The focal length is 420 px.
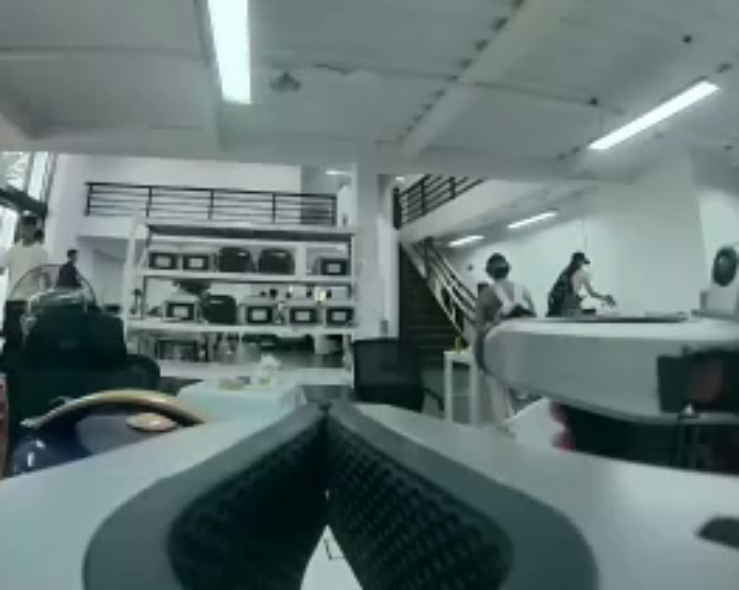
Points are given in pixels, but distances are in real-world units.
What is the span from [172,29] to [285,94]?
3.636ft

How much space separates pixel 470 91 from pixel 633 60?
4.052 ft

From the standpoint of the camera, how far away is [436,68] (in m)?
2.74

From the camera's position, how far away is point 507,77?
2799 millimetres

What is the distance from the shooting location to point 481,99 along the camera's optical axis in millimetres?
3112

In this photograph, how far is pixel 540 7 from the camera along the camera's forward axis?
6.255ft

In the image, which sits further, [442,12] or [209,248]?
[209,248]

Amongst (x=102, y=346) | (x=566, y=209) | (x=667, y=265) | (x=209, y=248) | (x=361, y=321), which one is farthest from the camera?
(x=566, y=209)

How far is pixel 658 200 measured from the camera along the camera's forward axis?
13.692 feet

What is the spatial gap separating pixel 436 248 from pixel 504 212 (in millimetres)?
1331

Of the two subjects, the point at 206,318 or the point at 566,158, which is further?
the point at 566,158

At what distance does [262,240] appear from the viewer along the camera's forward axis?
3.51 m

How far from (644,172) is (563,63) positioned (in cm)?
244.5

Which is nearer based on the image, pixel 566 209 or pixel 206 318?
pixel 206 318

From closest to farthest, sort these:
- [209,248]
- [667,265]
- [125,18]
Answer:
[125,18], [209,248], [667,265]

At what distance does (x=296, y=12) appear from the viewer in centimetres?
205.3

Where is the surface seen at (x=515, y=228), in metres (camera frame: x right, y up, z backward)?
(2.085, 0.887, -5.872)

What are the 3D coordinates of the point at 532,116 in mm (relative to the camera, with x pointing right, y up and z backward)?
(1477, 1521, -3428)

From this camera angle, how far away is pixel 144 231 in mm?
3463

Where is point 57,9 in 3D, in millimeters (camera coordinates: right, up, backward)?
(-1810, 1586, -1696)

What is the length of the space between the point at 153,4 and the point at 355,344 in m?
2.49

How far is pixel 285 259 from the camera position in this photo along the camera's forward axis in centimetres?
347.7

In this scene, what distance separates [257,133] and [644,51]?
131.21 inches
